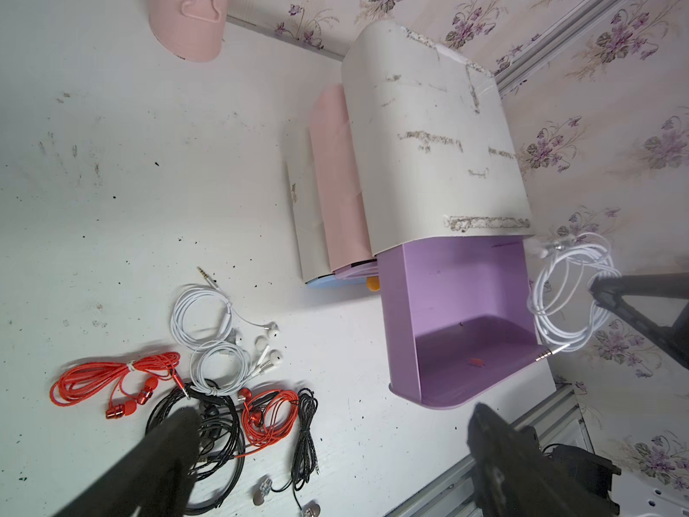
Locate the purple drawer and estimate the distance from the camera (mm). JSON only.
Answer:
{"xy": [463, 291], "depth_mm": 343}

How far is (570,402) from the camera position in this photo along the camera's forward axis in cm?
70.7

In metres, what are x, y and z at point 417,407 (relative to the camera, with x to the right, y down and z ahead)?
(0.114, 0.217, 0.460)

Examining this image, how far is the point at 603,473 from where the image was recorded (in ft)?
1.399

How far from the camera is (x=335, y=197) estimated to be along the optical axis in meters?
0.316

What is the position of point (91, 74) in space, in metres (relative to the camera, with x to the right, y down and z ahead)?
(-0.296, -0.202, 0.325)

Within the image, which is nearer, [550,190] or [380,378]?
[380,378]

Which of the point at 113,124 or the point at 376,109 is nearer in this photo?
the point at 376,109

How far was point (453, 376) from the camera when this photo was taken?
10.81 inches

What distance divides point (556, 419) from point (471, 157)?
0.661 m

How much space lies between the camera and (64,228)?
0.279 metres

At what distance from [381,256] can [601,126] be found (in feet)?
2.337

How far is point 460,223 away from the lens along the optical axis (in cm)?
24.6

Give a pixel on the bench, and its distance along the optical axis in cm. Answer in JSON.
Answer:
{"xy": [106, 224], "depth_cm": 29.8}

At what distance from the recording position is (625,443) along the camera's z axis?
66.3 centimetres

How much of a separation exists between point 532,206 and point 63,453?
0.951 m

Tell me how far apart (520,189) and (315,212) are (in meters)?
0.232

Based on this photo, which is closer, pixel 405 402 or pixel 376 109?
pixel 376 109

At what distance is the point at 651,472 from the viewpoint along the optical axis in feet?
2.074
